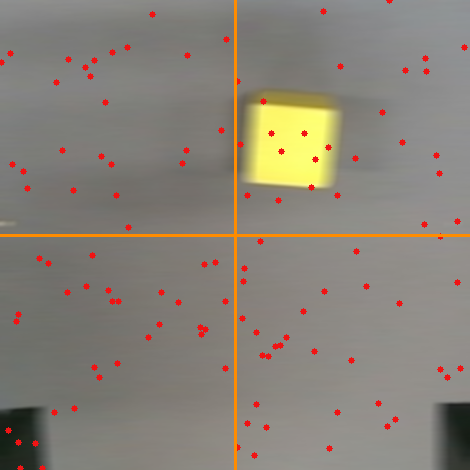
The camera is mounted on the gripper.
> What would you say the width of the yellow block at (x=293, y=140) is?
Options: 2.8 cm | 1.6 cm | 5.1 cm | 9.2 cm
5.1 cm
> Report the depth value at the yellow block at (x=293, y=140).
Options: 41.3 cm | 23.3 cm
41.3 cm
